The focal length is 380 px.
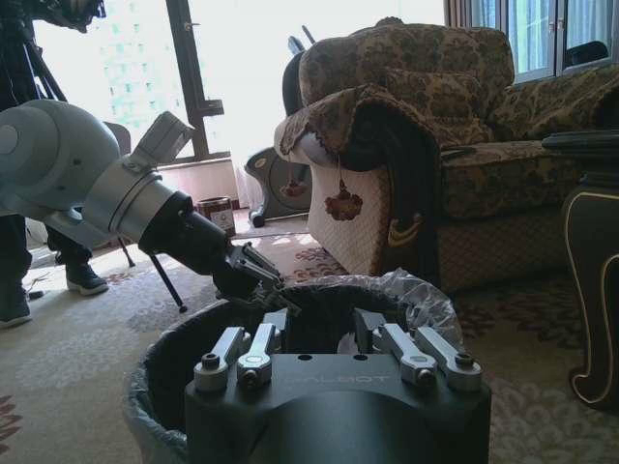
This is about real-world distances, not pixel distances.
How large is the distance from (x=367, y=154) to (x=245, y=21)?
9.678 ft

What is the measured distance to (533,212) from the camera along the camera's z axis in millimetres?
1175

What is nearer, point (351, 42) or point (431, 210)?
point (431, 210)

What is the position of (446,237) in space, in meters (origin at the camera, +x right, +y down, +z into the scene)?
(0.427, 0.007, 1.136)

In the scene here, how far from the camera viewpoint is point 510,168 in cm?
105.6

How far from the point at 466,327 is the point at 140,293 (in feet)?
4.421

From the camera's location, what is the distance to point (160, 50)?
338.0cm

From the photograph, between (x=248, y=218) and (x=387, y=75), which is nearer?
(x=387, y=75)

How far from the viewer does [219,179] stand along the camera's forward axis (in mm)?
3720

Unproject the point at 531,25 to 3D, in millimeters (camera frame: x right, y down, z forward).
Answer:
(1670, -1543, 2752)

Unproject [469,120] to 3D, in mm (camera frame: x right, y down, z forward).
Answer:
(678, -472, 1543)

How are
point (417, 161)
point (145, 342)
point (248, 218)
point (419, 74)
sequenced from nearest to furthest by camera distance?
1. point (417, 161)
2. point (145, 342)
3. point (419, 74)
4. point (248, 218)

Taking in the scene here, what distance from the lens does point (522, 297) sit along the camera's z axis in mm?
1184

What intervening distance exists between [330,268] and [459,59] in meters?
1.087

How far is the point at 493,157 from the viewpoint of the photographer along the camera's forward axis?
3.534ft

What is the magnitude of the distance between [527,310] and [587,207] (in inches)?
21.46

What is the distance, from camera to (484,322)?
1074mm

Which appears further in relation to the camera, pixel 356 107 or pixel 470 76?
pixel 470 76

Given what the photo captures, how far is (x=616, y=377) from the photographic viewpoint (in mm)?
664

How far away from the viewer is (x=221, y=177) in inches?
146.47

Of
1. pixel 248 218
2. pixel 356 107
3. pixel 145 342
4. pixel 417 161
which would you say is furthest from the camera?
pixel 248 218

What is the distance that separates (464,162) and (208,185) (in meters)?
3.004

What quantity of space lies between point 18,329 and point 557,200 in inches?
78.44
